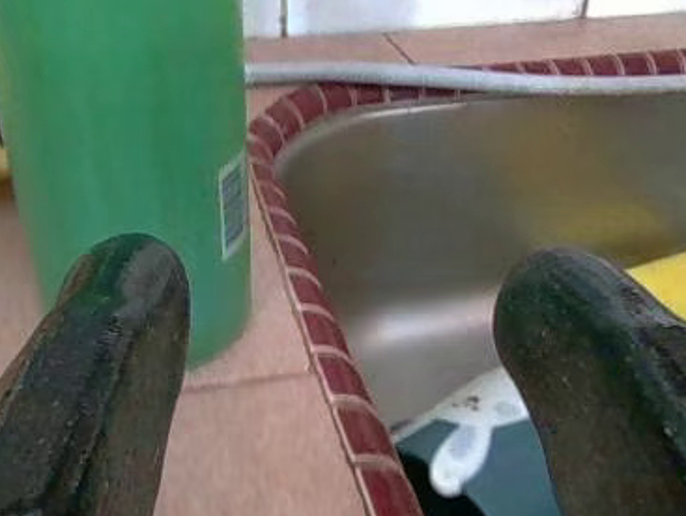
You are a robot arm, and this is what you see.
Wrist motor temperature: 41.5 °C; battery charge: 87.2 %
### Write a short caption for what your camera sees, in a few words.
Green bottle beside a kitchen sink

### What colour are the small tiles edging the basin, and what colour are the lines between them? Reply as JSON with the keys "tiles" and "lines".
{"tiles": "dark red", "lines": "light pinkish"}

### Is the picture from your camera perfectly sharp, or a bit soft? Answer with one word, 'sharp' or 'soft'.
soft

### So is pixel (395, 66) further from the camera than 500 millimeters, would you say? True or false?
False

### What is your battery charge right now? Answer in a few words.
87.2 %

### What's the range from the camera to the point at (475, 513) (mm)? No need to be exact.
It's 277 millimeters away.

